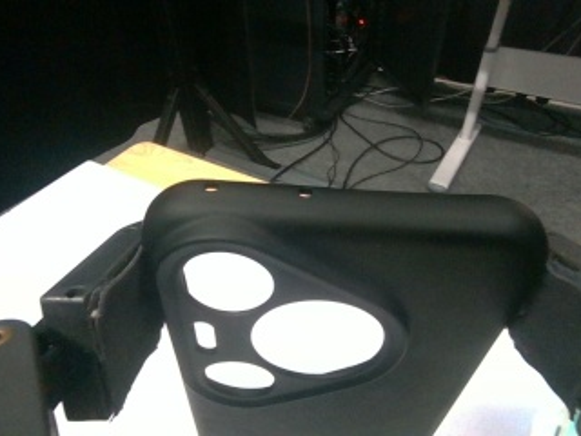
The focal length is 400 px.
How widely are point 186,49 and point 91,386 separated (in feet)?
4.99

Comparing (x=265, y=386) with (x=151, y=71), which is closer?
(x=265, y=386)

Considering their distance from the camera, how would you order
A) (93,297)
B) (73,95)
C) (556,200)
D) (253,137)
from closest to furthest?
(93,297)
(73,95)
(556,200)
(253,137)

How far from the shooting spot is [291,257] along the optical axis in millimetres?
73

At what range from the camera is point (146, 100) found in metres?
1.52

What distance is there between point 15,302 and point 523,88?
63.63 inches

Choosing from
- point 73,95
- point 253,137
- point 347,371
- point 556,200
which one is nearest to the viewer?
point 347,371

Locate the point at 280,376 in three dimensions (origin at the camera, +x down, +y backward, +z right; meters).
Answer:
(0.038, -0.095, -0.002)

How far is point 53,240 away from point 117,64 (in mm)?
1110

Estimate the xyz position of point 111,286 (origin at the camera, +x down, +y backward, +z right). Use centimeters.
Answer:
(1.2, -6.9, -3.1)

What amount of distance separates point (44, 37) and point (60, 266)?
3.366 feet

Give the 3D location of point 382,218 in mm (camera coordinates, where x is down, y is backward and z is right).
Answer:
(0, -71, 17)

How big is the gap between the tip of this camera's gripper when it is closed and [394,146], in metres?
1.65

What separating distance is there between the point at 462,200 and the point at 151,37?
159.3 cm

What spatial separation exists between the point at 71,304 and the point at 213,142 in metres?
1.71

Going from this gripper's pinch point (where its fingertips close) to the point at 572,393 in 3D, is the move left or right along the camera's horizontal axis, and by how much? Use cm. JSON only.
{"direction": "right", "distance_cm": 4.2}

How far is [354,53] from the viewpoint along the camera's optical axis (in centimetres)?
178.6

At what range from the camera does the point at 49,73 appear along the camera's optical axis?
118.9cm

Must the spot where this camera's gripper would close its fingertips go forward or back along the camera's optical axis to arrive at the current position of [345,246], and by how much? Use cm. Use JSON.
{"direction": "back", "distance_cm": 4.0}

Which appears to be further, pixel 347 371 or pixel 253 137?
pixel 253 137

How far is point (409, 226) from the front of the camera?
7.1 cm

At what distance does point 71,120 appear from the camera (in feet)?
4.29

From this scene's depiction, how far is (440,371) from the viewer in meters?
0.09

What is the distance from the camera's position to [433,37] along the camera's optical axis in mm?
1438

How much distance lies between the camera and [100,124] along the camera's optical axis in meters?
1.40

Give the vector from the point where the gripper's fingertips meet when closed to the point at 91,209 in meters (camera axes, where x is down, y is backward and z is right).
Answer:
(-0.016, -0.381, -0.258)

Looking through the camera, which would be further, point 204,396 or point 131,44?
point 131,44
